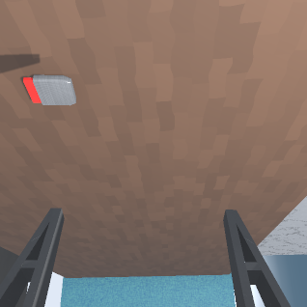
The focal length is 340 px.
Estimate depth: the plug seen at (50, 90). (in m) 0.312 metres
Estimate depth: the spot at (77, 224). (in m) 0.728 metres
Estimate depth: the spot at (156, 139). (in m) 0.409 metres
Estimate depth: the spot at (278, 19). (in m) 0.253 metres
Estimate depth: the spot at (156, 288). (in m) 1.413 metres
Estimate depth: the spot at (14, 89). (in m) 0.321 metres
Check whether the distance from the camera to the spot at (166, 82) is below 0.2 metres. Yes or no? No
